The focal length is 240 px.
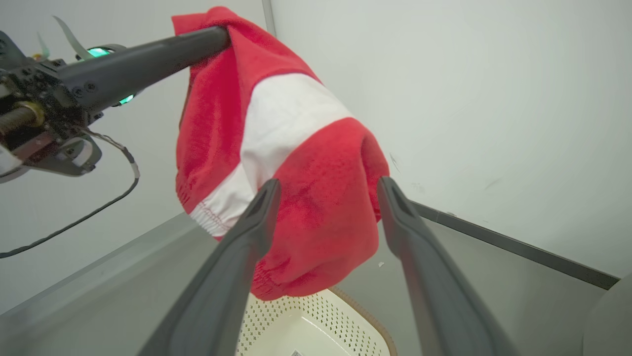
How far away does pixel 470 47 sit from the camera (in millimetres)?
467

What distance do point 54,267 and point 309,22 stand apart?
34.80 inches

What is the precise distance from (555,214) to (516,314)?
0.229 meters

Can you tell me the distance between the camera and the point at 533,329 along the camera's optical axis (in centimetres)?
48.1

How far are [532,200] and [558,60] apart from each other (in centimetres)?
27.8

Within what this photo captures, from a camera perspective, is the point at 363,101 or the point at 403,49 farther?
the point at 363,101

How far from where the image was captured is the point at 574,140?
1.374ft

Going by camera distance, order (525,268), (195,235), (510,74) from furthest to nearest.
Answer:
(195,235)
(525,268)
(510,74)

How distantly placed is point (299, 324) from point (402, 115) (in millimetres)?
546

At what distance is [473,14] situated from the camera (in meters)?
0.441

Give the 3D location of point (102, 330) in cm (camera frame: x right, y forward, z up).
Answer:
(-44.9, 49.7, -32.3)

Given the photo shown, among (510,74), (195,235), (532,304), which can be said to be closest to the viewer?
(510,74)

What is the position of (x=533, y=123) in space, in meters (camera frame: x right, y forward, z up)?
(0.415, 0.451, 0.102)

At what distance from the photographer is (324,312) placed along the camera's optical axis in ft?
1.554

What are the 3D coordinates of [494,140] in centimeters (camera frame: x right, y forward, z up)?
(38.1, 51.0, 7.9)

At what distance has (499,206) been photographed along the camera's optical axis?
0.563 m

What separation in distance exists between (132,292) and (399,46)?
33.74 inches

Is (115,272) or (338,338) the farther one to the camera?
(115,272)

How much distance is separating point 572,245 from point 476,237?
18.6 cm

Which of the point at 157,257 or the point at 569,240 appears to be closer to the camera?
the point at 569,240

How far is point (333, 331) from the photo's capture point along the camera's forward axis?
478 mm

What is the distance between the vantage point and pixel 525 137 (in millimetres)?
471

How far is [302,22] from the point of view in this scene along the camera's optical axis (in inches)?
27.97
